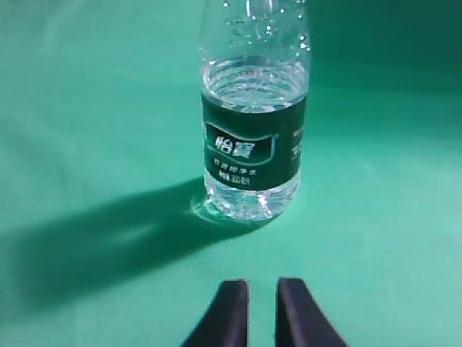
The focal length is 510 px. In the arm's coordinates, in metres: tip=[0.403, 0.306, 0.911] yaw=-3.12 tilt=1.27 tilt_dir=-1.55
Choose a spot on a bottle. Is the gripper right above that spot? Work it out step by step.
Bottle: pixel (254, 95)
Going straight down, the gripper lands: below the image
Error right in the image ≈ -0.005 m
Error up in the image ≈ 0.159 m
Image right, in the arm's axes = (cos(yaw), sin(yaw)) = (cos(-3.12), sin(-3.12)) = (-1.000, -0.022)
Image up, in the arm's axes = (-sin(yaw), cos(yaw)) = (0.022, -1.000)
Move = error right × image right + error up × image up = -0.005 × (-1.000, -0.022) + 0.159 × (0.022, -1.000) = (0.008, -0.159) m
Target = tip + move = (0.403, 0.306) + (0.008, -0.159) = (0.411, 0.147) m
Length of the move = √(0.008² + (-0.159)²) = 0.159 m
Lined up (within 0.02 m)? 0.159 ≥ 0.02, so no
